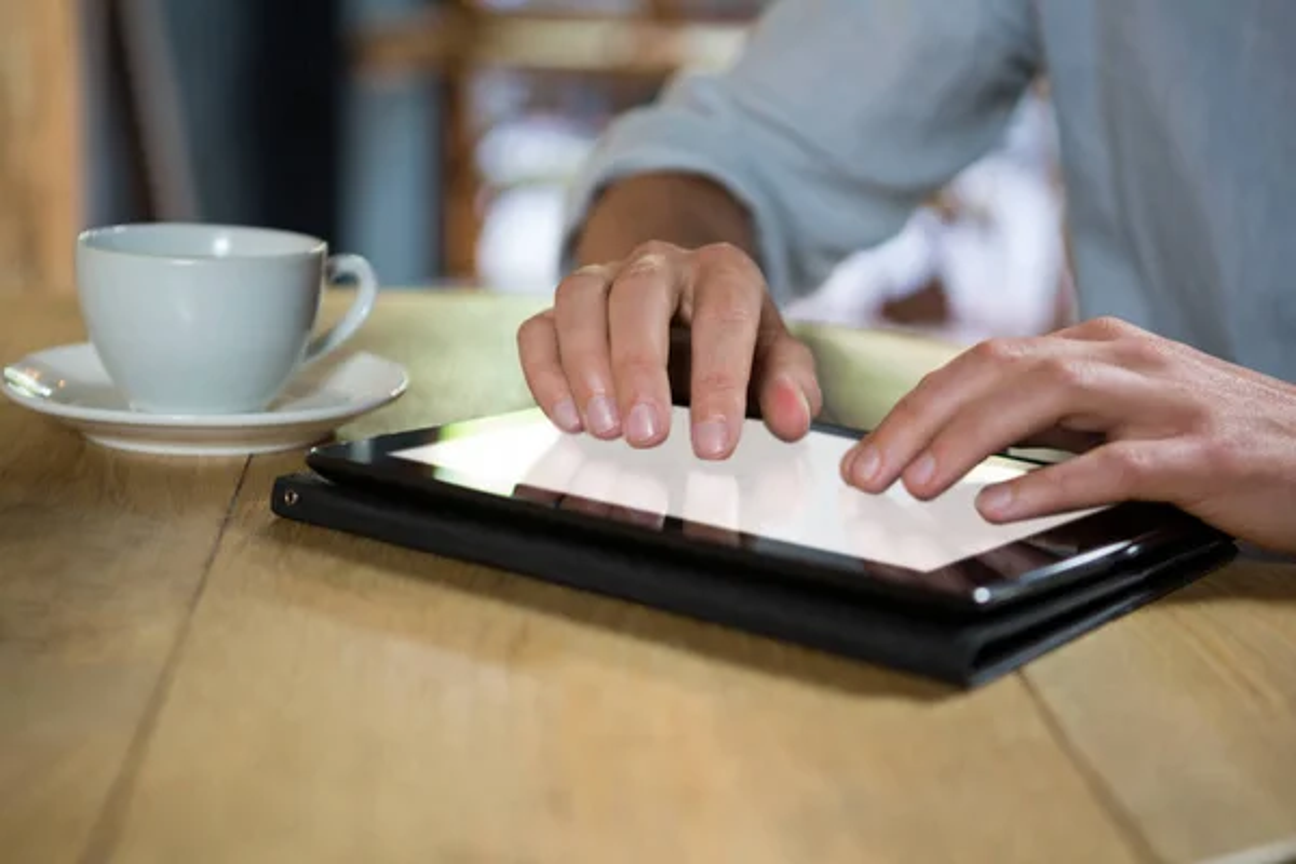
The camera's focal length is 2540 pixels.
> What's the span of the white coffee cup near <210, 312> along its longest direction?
About 104mm
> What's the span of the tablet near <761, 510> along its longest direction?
About 275mm
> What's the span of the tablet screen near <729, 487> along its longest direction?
About 216mm
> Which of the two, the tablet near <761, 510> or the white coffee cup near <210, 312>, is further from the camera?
The white coffee cup
